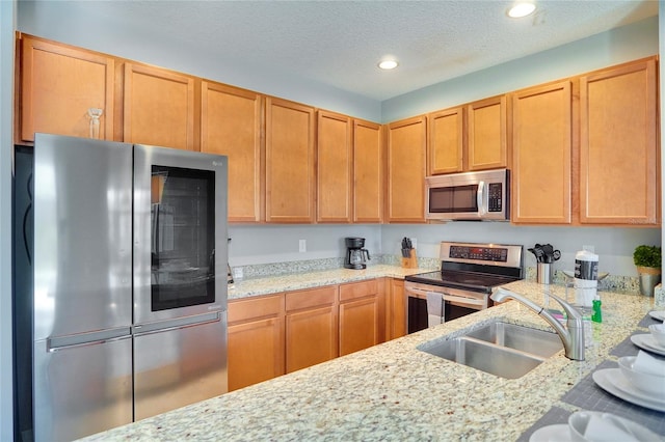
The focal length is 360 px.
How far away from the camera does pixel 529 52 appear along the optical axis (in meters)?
2.86

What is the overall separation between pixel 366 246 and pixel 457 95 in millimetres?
1792

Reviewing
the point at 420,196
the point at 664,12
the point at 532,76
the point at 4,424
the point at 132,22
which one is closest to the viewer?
the point at 4,424

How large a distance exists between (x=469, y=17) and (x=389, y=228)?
7.54 ft

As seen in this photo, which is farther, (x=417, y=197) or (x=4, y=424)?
(x=417, y=197)

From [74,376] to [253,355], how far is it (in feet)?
3.48

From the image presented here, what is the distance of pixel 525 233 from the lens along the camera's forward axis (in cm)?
303

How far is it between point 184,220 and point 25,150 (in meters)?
0.95

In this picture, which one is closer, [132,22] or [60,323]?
[60,323]

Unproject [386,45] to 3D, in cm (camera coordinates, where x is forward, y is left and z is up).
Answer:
(269, -40, 131)

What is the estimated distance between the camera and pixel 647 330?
155 cm

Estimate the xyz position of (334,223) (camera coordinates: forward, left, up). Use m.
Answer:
(3.40, -0.01, -0.02)

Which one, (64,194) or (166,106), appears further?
(166,106)

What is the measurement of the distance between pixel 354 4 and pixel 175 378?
244cm

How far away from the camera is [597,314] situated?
5.71 ft

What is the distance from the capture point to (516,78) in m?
3.01

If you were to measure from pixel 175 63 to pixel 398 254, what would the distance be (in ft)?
9.16

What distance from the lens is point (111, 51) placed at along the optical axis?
7.91 feet

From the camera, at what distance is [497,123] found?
9.59 feet

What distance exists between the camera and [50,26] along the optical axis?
7.21 ft

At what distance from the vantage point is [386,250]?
13.6 ft

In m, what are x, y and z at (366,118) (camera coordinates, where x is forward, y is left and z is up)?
(3.96, -0.37, 1.12)

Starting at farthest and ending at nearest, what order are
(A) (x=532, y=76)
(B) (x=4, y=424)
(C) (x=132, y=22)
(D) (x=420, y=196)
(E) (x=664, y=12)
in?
(D) (x=420, y=196) > (A) (x=532, y=76) > (C) (x=132, y=22) > (E) (x=664, y=12) > (B) (x=4, y=424)
